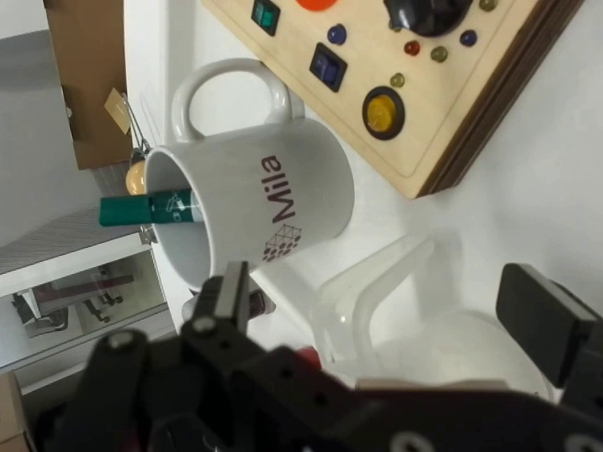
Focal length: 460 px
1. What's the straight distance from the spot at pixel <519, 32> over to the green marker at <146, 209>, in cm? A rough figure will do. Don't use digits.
twenty-one centimetres
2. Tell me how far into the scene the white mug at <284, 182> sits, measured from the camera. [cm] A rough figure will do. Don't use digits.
twenty-five centimetres
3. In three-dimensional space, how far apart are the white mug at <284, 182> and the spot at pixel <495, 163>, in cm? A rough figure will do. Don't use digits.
ten centimetres
